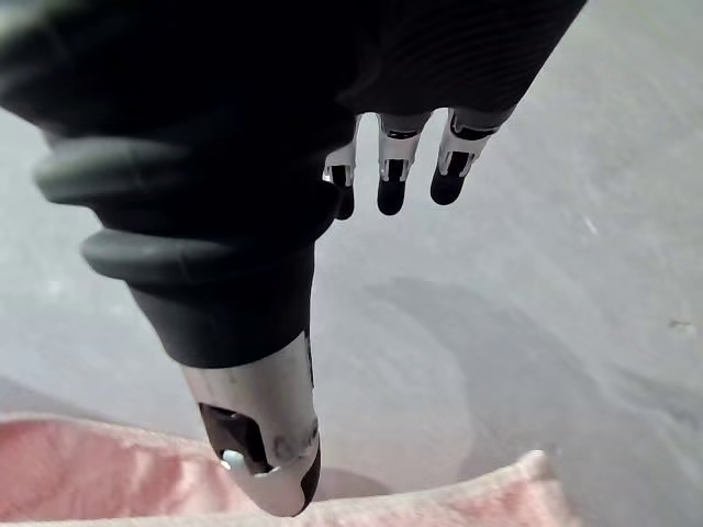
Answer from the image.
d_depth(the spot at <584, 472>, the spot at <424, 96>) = 0.164 m
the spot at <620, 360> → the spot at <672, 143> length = 0.281 m
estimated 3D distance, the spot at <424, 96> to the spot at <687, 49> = 0.651 m
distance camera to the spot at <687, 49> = 0.444 m
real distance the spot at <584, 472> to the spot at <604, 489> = 0.020 m
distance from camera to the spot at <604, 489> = 0.237 m
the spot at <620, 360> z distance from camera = 0.270 m
